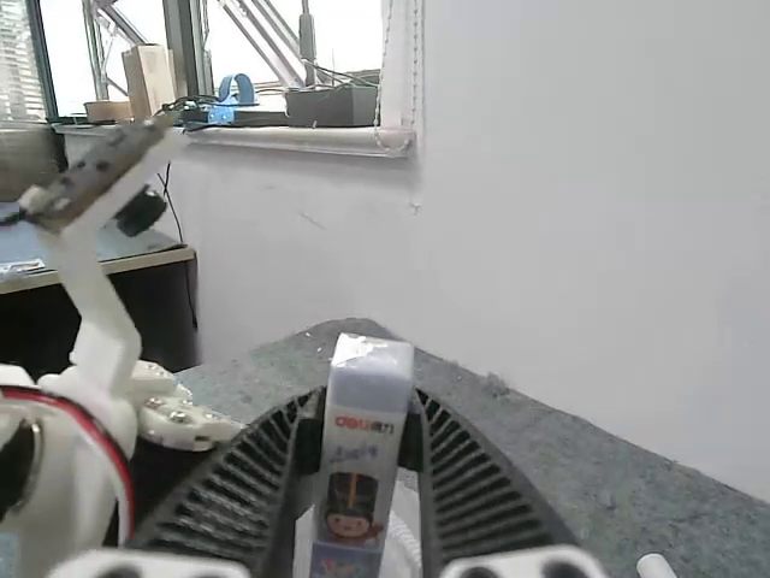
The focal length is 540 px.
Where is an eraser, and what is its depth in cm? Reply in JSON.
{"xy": [367, 375], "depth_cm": 11.1}
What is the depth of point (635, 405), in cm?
52.2
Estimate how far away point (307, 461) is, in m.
0.114
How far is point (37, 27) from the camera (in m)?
2.222
